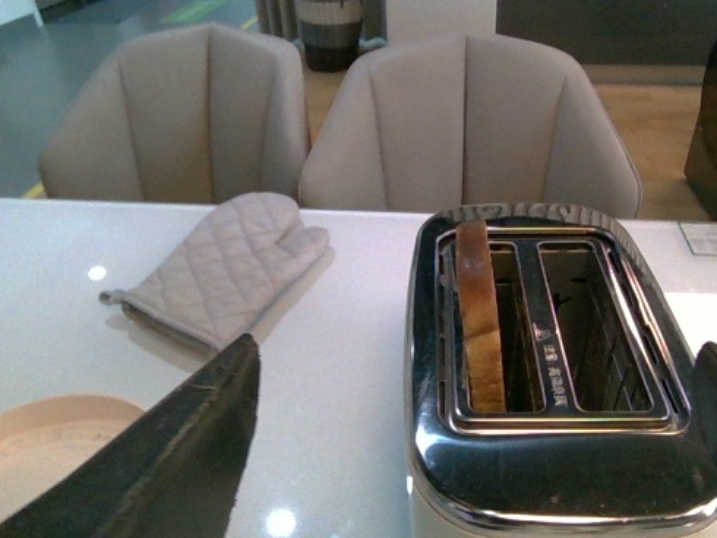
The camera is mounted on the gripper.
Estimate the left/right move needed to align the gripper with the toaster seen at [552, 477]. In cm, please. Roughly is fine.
Right by 5 cm

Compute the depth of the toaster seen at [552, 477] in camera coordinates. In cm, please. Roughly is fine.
25 cm

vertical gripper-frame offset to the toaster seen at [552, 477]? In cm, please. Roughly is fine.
Down by 15 cm

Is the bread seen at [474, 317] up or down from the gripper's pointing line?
Down

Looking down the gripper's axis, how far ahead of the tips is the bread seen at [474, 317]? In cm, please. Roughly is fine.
17 cm

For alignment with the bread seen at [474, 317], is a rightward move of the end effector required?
Yes

